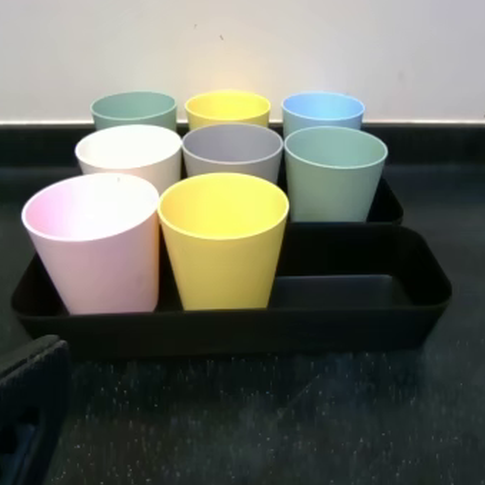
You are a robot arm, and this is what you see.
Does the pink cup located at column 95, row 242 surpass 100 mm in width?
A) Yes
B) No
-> B
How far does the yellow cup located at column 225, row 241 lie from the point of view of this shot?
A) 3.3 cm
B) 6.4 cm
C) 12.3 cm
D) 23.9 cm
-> D
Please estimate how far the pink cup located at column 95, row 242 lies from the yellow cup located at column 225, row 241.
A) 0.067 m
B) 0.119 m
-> A
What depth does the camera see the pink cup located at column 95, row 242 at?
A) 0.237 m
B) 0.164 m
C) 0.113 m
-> A
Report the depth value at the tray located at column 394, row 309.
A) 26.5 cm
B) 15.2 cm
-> A
